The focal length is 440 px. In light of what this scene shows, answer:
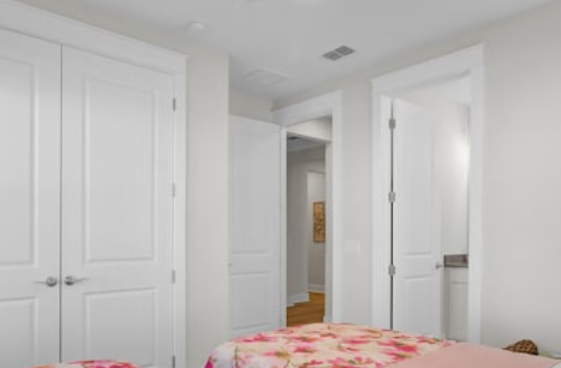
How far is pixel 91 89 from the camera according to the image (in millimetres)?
3042

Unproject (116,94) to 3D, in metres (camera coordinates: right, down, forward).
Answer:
(-1.16, -0.62, 3.17)

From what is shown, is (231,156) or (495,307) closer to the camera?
(495,307)

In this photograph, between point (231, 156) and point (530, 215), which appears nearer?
point (530, 215)

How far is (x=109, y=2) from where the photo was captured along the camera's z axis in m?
3.05

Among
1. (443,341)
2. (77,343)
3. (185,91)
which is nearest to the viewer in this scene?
(443,341)

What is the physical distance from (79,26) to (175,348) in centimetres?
237

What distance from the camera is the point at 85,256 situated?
2900 mm

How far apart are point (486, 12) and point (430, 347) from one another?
233 centimetres

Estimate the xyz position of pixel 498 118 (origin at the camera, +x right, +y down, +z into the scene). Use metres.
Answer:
(1.55, -0.46, 3.29)

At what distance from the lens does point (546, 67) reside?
3.10 meters

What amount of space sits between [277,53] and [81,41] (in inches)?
61.0

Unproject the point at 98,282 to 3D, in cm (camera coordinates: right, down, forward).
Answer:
(-125, 67, 294)

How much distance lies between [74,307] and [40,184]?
823 millimetres

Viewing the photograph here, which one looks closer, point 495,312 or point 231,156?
point 495,312

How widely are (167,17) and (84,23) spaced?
56 centimetres

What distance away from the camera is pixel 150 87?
3.35m

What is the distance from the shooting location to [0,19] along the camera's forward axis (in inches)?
106

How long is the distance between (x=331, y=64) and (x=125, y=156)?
2.01 meters

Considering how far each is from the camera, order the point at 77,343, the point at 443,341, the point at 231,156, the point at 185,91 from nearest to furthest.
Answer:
the point at 443,341
the point at 77,343
the point at 185,91
the point at 231,156

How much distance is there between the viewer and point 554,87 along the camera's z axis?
10.0ft

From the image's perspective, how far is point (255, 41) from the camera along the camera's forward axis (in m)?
3.65

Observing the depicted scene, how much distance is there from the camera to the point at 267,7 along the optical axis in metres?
3.14
